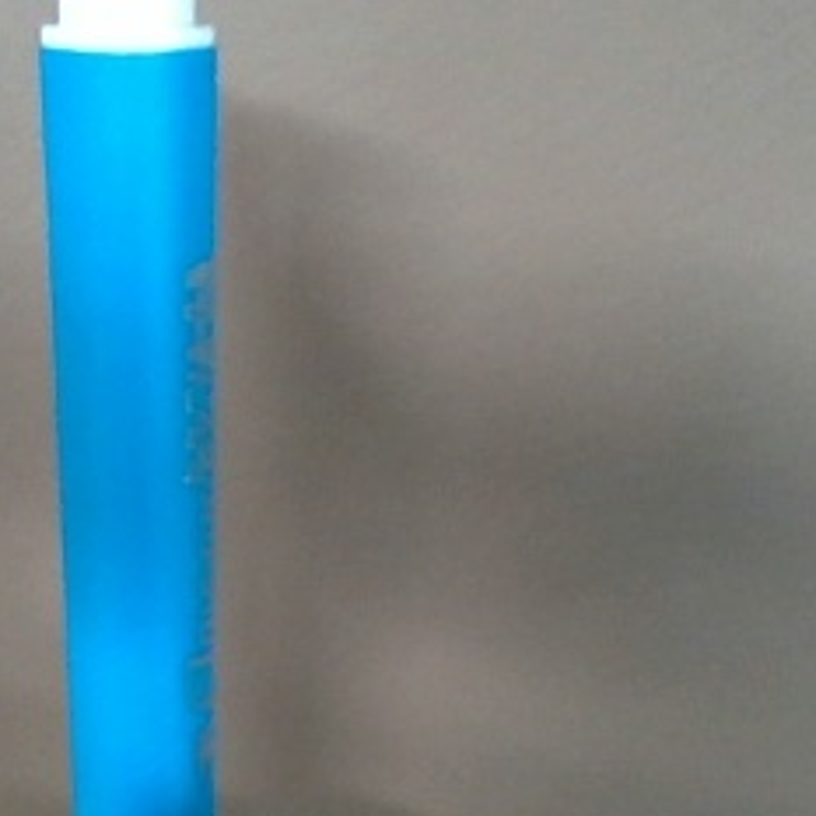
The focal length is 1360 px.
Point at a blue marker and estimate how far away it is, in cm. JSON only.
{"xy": [124, 47], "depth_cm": 10.2}
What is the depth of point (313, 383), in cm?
17.7
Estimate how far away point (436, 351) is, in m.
0.18
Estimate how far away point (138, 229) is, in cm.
10.7
